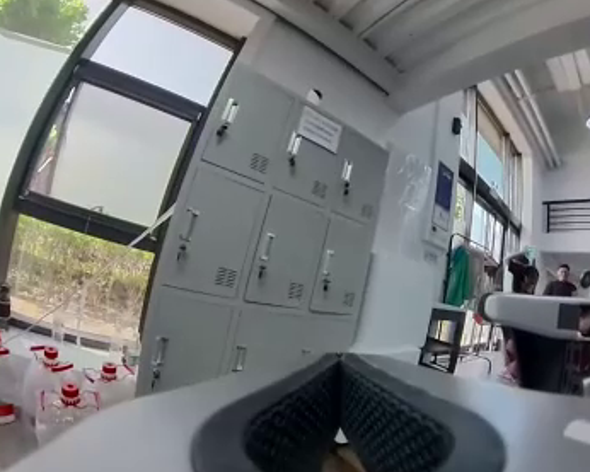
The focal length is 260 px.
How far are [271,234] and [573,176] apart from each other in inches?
274.92

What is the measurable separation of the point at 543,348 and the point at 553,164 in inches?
290.22

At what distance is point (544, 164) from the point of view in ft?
14.244

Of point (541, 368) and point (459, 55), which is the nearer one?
point (541, 368)

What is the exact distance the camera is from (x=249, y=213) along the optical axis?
3.227ft

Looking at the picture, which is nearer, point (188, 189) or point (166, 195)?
point (188, 189)

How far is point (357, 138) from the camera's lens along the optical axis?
1219 mm

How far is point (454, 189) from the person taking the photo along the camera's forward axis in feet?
7.749

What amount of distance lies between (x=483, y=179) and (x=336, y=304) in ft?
11.914

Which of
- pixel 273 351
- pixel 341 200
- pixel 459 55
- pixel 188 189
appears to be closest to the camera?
pixel 188 189

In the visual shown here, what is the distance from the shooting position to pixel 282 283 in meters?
1.041

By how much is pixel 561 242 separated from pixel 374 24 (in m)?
6.032

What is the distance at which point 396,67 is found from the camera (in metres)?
1.832

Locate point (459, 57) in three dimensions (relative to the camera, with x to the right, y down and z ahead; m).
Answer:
(1.098, -1.272, 1.335)

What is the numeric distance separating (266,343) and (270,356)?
0.065 metres

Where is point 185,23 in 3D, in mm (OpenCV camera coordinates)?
(-842, -1493, 1491)

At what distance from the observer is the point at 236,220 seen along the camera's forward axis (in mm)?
960

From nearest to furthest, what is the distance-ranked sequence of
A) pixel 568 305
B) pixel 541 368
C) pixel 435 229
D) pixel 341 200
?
1. pixel 568 305
2. pixel 541 368
3. pixel 341 200
4. pixel 435 229

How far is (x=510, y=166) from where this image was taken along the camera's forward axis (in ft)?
13.522

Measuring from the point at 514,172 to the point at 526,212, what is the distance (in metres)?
0.903

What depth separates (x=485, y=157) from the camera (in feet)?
11.422

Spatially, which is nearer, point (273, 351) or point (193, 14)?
point (273, 351)

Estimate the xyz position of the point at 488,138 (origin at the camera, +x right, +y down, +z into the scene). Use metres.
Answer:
(3.497, -1.827, 3.719)
